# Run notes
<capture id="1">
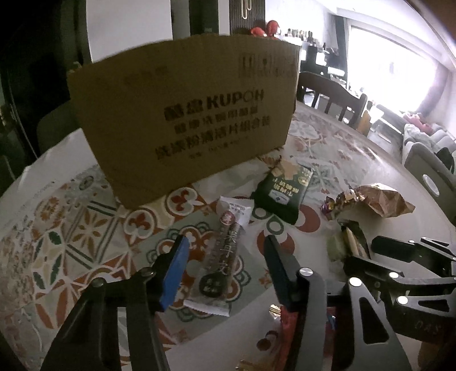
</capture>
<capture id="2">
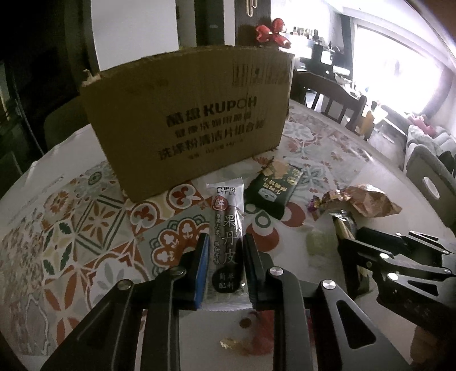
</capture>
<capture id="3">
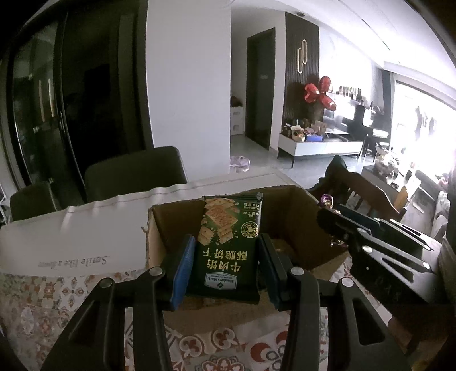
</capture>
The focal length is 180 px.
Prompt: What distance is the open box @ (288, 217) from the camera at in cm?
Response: 30.3cm.

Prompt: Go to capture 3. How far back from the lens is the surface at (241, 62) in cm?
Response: 272.6cm.

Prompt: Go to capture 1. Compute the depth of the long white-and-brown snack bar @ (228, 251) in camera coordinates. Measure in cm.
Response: 12.7cm.

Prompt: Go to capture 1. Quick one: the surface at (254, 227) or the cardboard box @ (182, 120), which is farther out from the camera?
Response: The surface at (254, 227).

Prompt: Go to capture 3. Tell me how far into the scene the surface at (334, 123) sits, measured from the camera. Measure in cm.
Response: 246.3cm.

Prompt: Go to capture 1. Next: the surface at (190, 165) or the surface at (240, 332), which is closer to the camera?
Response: The surface at (240, 332).

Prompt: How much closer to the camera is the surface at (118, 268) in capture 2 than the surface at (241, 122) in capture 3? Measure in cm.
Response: 316.6cm.

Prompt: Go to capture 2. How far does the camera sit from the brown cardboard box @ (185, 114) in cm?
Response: 14.9cm.

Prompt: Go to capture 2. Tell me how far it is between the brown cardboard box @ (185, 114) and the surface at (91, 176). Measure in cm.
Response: 21.6cm.

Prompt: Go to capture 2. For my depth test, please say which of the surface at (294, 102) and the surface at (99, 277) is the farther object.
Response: The surface at (294, 102).

